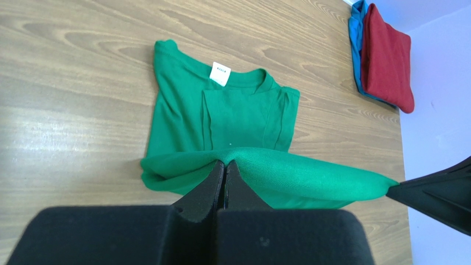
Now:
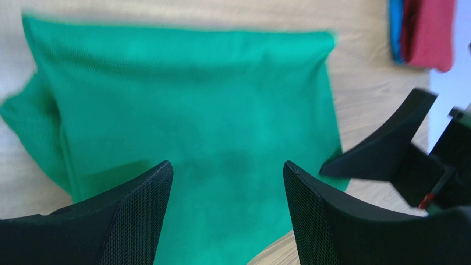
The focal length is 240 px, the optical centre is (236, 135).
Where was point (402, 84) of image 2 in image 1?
[369, 112]
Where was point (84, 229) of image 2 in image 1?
on the gripper
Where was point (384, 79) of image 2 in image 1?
[351, 102]
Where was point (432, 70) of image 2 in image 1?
[399, 109]
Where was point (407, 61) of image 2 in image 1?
[366, 91]
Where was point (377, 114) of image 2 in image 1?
[345, 125]
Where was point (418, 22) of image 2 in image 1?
[370, 64]
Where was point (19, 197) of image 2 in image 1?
[121, 77]
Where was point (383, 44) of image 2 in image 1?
[348, 78]
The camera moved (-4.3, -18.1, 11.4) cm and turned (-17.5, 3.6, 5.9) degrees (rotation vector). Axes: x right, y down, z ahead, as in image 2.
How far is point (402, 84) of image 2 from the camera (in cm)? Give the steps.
In image 1: (369, 112)
Lens distortion: small
Without the rotation = (369, 112) rotated by (17.5, -3.6, -5.9) degrees = (353, 21)
Parallax in y = 21 - 84 = -63 px
Pixels from centre = 21 - 135 = -114 px
Depth = (focal length * move down - pixels from centre * move ahead) / parallax = (240 * (-18.1) - (-114) * 11.4) / (-63) = (-4344 - (-1299.6)) / (-63) = -3044.4 / (-63) = 48.3 cm
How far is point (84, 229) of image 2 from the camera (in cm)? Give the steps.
In image 1: it moves with the camera, so can't triangulate
Depth by eye ~ 6.4 cm
